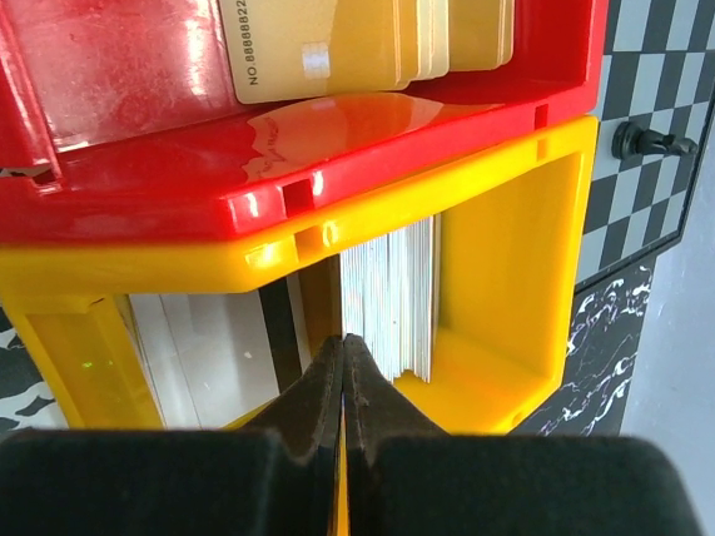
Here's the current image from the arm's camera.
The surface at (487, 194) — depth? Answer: Somewhere near 20.5 centimetres.
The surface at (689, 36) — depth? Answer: Somewhere near 33.8 centimetres.
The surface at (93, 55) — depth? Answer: Somewhere near 13.3 centimetres.
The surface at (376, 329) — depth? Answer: Somewhere near 19.9 centimetres.
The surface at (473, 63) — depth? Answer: Somewhere near 17.7 centimetres.
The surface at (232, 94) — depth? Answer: Somewhere near 16.1 centimetres.
